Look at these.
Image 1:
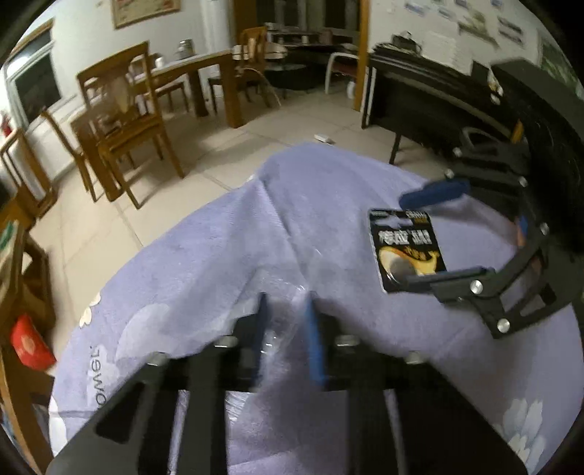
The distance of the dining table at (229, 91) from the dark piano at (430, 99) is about 1.7 m.
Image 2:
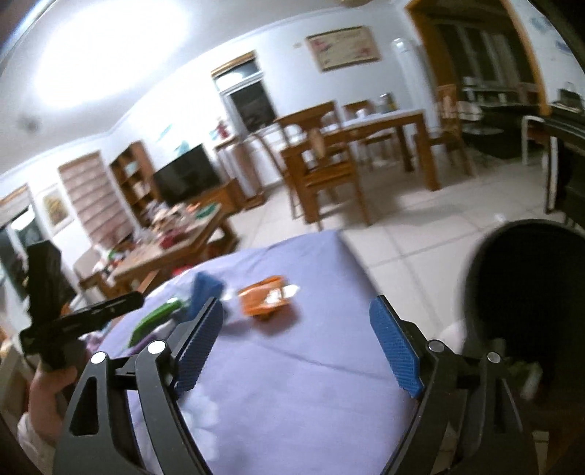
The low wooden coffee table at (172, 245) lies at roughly 1.7 m from the camera.
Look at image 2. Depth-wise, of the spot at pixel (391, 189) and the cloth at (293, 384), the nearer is the cloth at (293, 384).
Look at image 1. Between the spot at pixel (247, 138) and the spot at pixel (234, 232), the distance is 1.8 m.
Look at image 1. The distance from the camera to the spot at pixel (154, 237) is 1.1 m.
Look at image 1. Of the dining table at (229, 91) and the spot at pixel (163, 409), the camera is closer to the spot at pixel (163, 409).
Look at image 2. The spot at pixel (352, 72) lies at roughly 2.6 m from the camera.
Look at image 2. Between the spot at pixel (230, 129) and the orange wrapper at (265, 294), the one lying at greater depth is the spot at pixel (230, 129).
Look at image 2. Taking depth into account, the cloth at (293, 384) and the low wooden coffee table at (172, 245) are 1.9 m apart.
